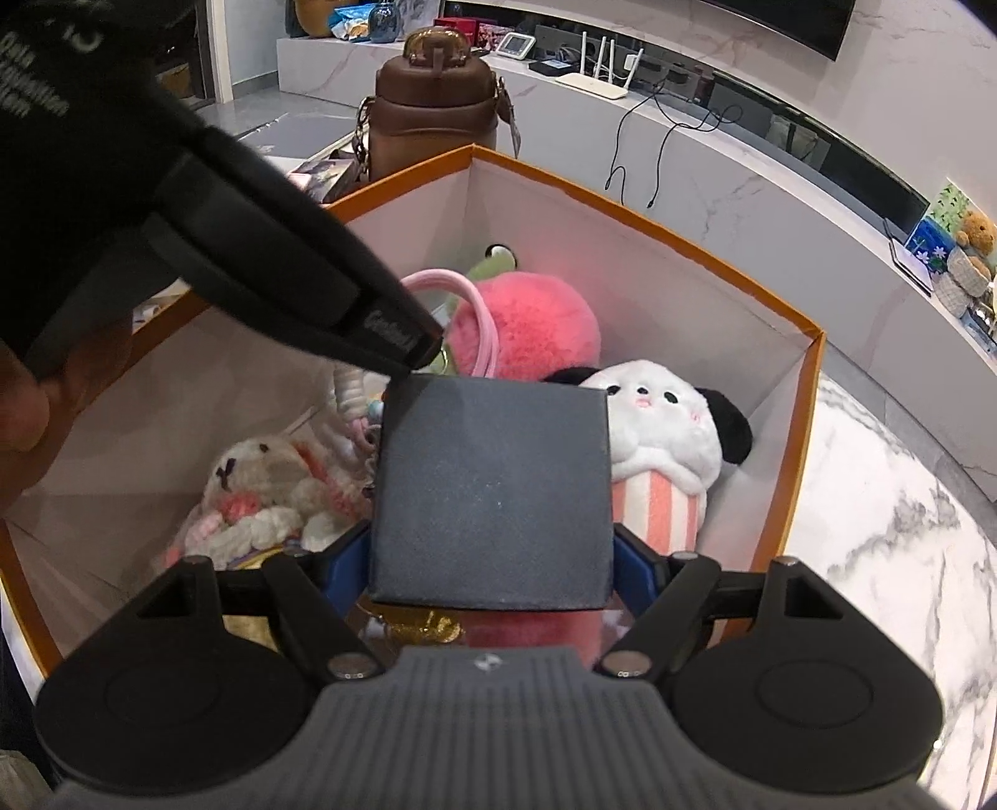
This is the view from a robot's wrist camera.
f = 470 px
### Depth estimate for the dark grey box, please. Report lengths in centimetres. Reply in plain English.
About 12.4 cm.

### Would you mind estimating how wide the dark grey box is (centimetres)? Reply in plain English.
6.5 cm

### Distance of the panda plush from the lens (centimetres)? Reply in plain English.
The camera is 19.3 cm from the panda plush.

